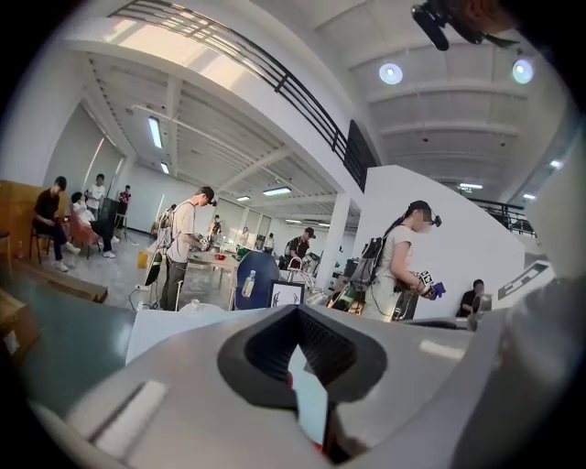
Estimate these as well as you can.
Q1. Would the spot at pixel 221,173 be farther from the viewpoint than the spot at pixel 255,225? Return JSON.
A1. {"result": false}

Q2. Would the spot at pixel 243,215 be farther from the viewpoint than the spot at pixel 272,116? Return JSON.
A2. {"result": true}

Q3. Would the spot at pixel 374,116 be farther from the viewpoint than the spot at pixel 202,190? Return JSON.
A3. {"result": true}

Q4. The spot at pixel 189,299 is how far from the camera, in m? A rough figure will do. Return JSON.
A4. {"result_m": 1.8}

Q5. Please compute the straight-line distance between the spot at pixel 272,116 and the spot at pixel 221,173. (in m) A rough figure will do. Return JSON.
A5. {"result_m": 3.2}

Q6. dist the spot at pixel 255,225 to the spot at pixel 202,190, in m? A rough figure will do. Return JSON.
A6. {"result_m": 3.4}

